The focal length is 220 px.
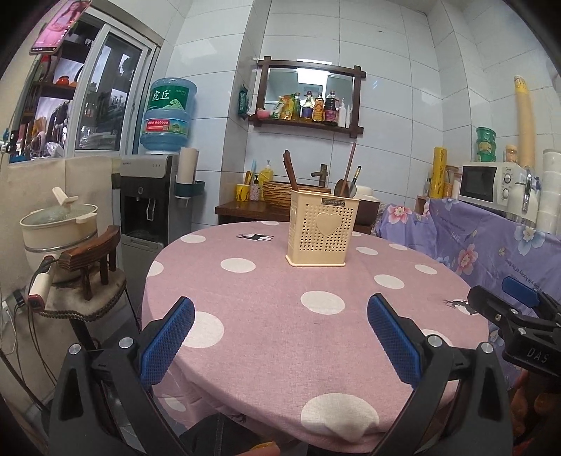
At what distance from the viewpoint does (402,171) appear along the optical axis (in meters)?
1.320

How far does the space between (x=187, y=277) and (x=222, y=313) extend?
11.9 centimetres

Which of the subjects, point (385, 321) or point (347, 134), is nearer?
point (385, 321)

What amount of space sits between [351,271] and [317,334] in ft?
0.776

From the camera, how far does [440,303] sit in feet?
1.047

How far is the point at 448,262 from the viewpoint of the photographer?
2.823 feet

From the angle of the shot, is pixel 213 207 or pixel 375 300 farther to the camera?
pixel 213 207

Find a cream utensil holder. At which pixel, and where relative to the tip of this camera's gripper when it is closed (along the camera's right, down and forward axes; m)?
(321, 228), offset (0.083, -0.049, 0.303)

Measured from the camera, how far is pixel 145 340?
0.067 meters

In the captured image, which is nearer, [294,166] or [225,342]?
[225,342]

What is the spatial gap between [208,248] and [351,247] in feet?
1.331

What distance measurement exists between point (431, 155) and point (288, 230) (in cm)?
135.5

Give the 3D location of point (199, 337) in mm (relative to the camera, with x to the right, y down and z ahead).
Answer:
(-94, 117, 215)

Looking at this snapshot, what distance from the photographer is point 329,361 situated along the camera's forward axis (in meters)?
0.203

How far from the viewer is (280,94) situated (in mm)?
1286

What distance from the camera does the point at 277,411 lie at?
5.41 inches

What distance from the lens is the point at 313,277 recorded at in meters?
0.408

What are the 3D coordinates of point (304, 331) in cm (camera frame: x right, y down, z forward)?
(2.9, 12.1, 25.3)
